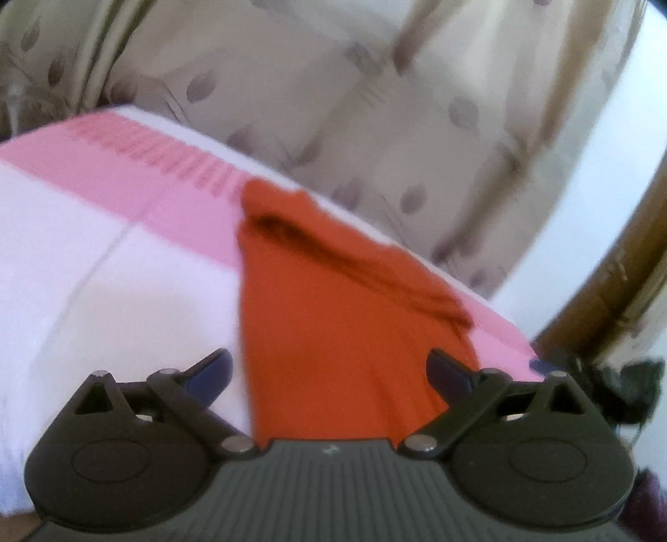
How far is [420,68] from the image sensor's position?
0.50m

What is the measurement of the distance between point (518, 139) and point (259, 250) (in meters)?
0.65

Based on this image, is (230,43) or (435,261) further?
(435,261)

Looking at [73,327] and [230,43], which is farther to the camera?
[230,43]

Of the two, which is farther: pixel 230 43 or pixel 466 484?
pixel 230 43

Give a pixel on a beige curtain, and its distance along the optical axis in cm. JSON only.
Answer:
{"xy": [375, 104], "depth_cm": 54.0}

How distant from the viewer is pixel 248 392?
195 millimetres

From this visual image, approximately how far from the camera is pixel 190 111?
0.52 meters

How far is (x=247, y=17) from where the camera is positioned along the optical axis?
419 millimetres

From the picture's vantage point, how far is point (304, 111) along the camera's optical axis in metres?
0.54

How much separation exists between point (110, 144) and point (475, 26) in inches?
27.56

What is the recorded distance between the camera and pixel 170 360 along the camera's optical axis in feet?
0.58

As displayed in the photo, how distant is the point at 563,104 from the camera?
0.50m

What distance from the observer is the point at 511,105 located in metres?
0.55

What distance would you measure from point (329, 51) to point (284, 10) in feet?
0.41

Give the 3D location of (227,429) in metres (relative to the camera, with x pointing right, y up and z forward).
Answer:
(-0.025, -0.036, 0.066)

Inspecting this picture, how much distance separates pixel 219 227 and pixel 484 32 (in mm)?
650

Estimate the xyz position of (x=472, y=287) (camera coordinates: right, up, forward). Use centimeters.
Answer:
(38.3, -2.8, 80.2)
